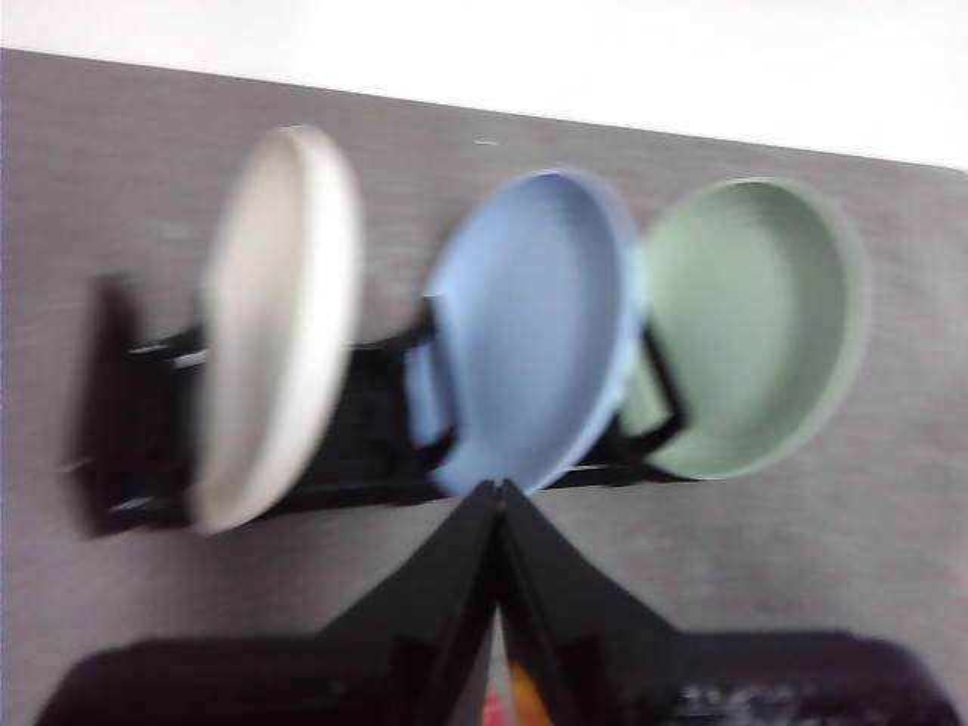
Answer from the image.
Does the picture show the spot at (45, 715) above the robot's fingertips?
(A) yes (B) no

(B)

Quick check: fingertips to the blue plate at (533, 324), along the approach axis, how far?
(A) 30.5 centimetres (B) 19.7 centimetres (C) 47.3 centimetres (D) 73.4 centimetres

(A)

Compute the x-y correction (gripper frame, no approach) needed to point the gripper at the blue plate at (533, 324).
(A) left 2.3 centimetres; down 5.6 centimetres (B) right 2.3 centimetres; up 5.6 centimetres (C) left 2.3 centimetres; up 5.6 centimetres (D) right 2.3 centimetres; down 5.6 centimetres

(D)

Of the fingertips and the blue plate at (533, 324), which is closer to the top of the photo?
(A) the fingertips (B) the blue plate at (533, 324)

(B)

